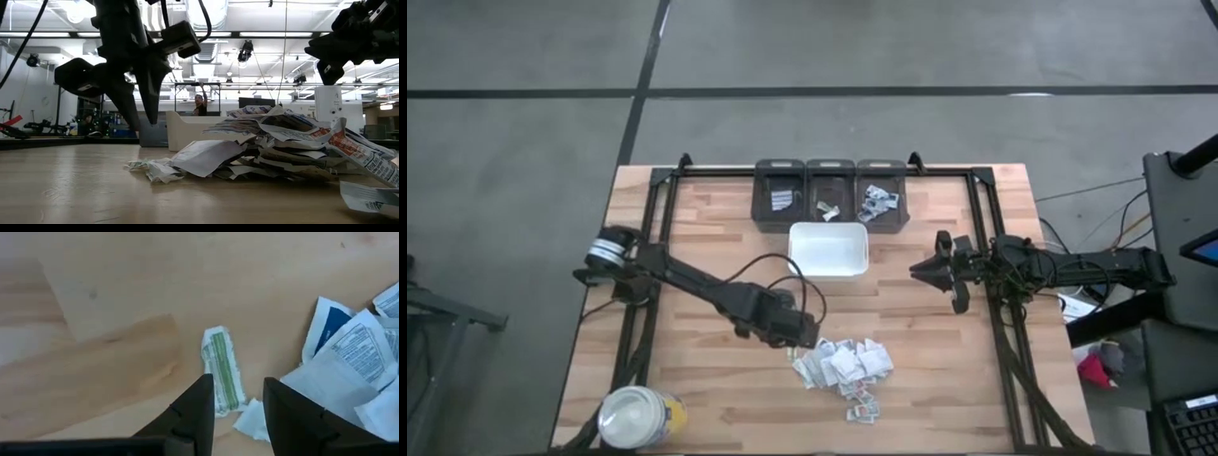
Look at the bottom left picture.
**Question:** Give the along-axis distance from the fingertip plane to the green-striped sachet at (223, 369).
**Answer:** Something like 4.1 cm.

**Question:** Determine the left-right offset of the green-striped sachet at (223, 369) from the fingertips.
**Answer:** Approximately 0.8 cm to the left.

